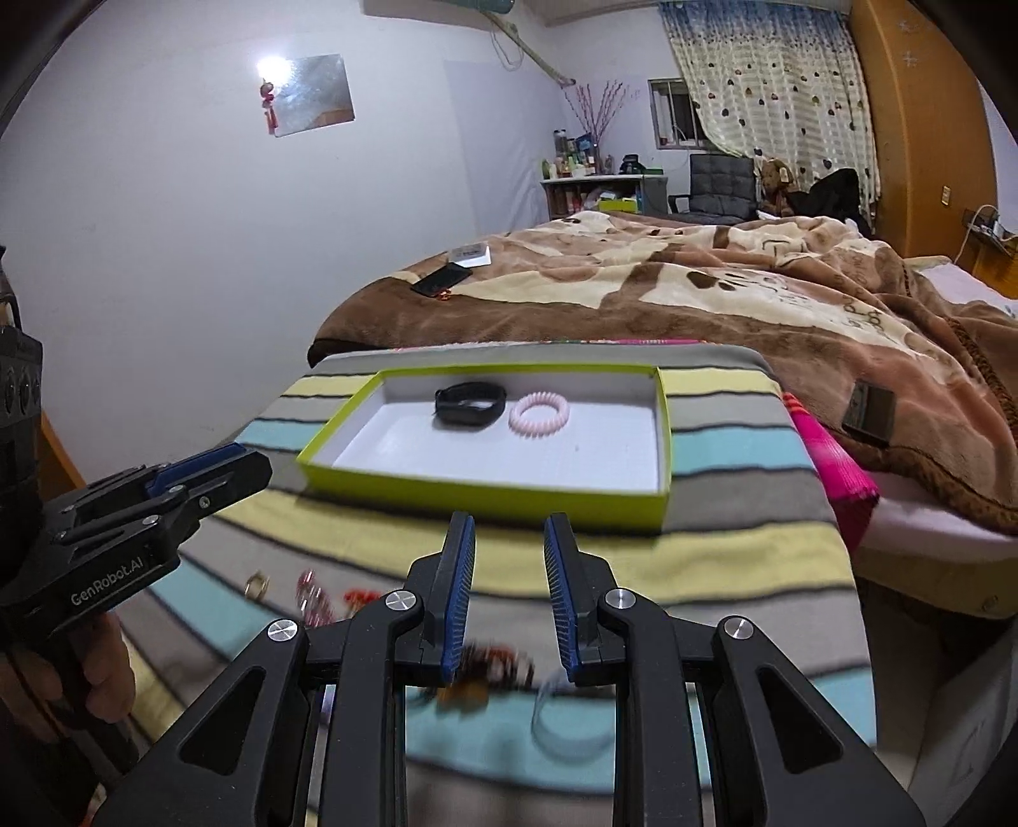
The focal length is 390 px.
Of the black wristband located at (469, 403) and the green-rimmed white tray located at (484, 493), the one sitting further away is the black wristband.
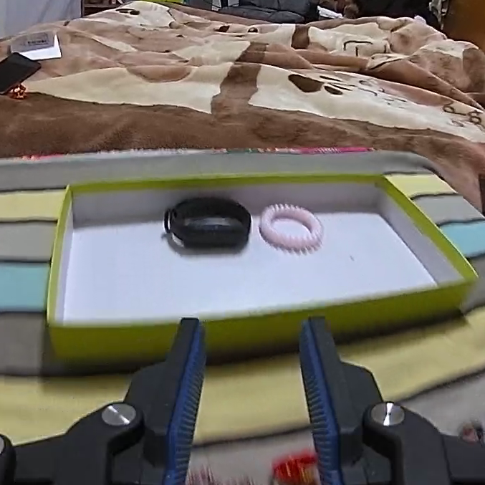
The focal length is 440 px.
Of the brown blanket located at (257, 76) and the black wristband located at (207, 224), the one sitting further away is the brown blanket.
